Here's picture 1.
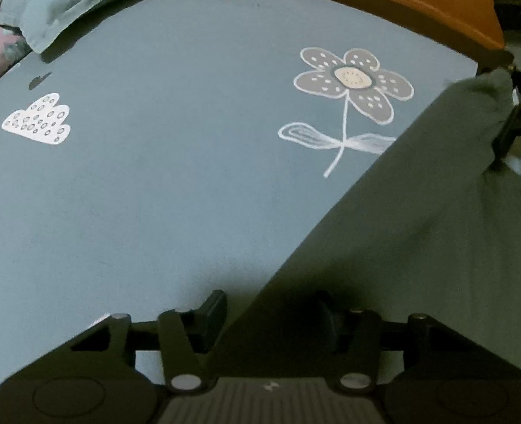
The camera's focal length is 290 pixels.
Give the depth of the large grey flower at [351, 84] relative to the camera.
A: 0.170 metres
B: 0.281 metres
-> B
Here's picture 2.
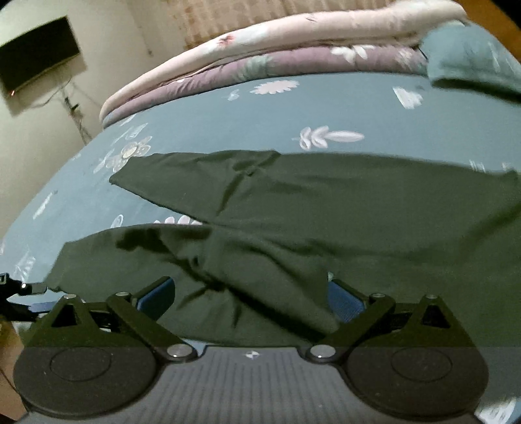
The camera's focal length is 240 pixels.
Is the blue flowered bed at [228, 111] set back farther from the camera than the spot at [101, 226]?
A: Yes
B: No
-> A
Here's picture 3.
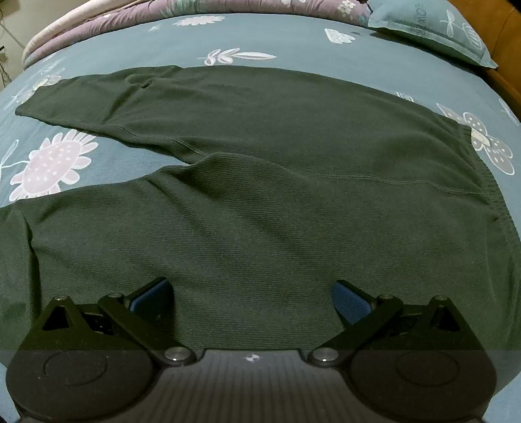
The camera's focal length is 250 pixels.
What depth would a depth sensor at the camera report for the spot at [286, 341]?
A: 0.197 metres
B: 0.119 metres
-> B
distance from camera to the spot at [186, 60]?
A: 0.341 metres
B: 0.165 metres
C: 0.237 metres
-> A
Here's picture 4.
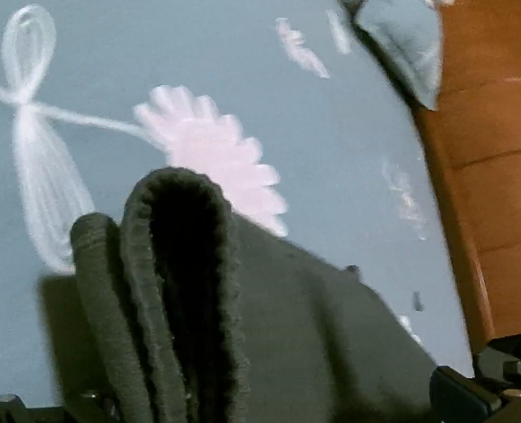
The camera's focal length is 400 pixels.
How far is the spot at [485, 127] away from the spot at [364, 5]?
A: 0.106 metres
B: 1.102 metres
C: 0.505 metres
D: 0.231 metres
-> C
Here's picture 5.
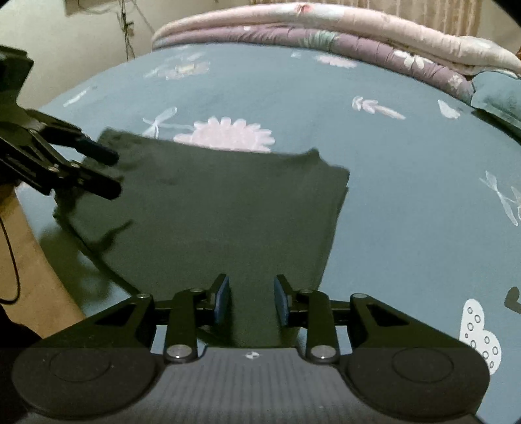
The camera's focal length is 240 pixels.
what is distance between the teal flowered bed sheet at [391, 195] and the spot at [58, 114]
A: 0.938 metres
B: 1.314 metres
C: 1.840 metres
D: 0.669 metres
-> A
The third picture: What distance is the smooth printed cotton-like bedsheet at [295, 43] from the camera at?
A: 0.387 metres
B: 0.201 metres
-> A
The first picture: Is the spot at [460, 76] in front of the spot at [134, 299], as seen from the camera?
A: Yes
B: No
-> B
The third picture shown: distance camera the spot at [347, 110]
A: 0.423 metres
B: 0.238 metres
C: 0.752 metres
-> B
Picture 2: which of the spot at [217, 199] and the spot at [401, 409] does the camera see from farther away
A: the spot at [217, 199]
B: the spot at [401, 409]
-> A
